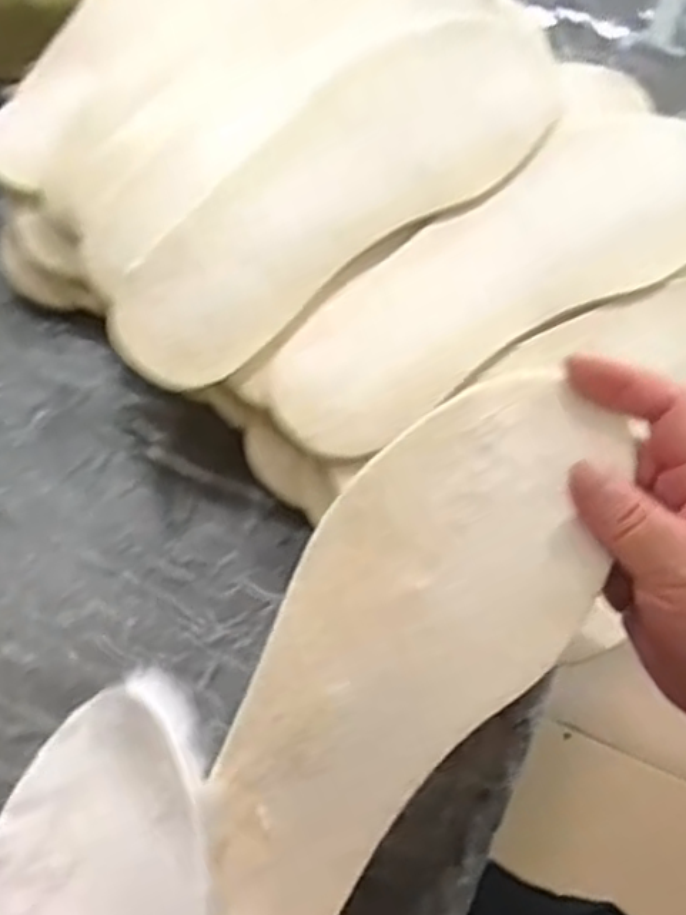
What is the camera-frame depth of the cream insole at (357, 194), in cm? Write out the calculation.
Edges: (114, 347), (544, 41)
Physical size across the line of sight ≈ 24.8 cm
Apparent size = √((544 - 114)² + (347 - 41)²) = 528 px
Focal length ≈ 940 px
Depth = focal length × physical size / apparent size = 940 × 24.8 / 528 = 44.2 cm
